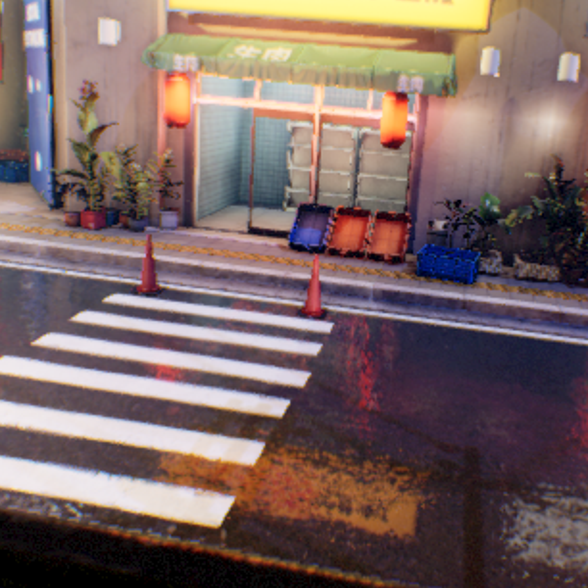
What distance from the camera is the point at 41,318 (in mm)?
8180

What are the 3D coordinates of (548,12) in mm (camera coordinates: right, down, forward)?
(4183, -4621, 9224)

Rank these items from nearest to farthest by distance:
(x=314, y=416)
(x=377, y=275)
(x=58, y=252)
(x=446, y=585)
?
1. (x=446, y=585)
2. (x=314, y=416)
3. (x=377, y=275)
4. (x=58, y=252)

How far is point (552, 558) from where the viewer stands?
4.37 m

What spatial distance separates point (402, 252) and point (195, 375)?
502 cm

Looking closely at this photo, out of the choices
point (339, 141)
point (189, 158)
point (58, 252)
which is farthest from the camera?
point (339, 141)

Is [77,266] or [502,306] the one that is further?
[77,266]

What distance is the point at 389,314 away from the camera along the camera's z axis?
28.8 feet

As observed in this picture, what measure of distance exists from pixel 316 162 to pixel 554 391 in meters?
6.12

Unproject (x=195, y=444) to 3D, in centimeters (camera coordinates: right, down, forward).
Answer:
(-81, 126, 562)

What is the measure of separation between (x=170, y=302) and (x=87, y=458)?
3654 mm

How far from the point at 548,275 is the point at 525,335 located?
82.2 inches

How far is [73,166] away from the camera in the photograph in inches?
476

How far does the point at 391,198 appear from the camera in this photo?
45.1ft

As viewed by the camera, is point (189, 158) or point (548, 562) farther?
point (189, 158)

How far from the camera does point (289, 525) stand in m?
4.68

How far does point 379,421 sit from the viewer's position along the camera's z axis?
19.8ft

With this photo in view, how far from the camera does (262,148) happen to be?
47.3ft

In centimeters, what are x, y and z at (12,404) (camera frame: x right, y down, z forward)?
(-255, 97, 619)

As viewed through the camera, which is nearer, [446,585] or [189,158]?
[446,585]

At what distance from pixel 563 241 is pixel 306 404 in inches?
233

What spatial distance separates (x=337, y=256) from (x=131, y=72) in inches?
198

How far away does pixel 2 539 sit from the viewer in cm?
92
